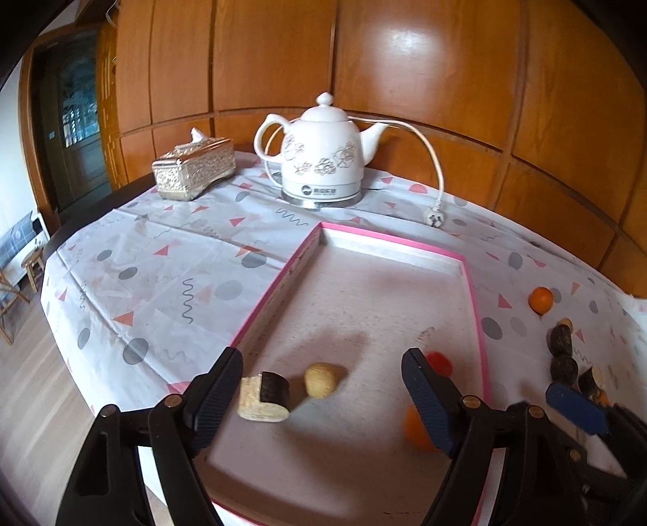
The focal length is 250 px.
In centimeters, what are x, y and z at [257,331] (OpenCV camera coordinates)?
(-5.3, 4.2, 20.0)

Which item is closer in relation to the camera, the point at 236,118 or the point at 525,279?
the point at 525,279

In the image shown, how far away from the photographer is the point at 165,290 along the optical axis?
0.249 m

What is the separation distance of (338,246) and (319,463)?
0.812ft

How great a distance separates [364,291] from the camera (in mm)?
256

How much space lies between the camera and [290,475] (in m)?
0.123

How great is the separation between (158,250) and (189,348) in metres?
0.200

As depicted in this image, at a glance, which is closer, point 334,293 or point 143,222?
point 334,293

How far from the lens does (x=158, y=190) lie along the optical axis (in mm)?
457

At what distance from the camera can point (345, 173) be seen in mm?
378

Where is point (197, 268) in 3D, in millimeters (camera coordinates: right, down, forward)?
(-153, -16, 281)

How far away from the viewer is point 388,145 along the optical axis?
0.458 m

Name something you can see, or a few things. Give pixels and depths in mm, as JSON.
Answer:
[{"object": "white electric kettle", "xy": [321, 160], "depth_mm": 357}, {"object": "silver tissue box", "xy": [194, 170], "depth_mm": 422}, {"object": "pink-rimmed tray", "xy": [279, 283], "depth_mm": 228}, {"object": "red fruit", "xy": [440, 362], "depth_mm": 169}, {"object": "stemmed orange", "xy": [416, 429], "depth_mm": 132}, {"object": "tan round fruit", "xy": [320, 379], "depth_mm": 156}]

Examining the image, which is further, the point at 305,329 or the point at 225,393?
the point at 305,329

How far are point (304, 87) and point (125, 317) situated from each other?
0.566m

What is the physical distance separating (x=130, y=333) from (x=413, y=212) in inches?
18.24

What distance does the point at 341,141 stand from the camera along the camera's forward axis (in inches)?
13.69

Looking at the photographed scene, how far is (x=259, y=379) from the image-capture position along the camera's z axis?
5.71 inches
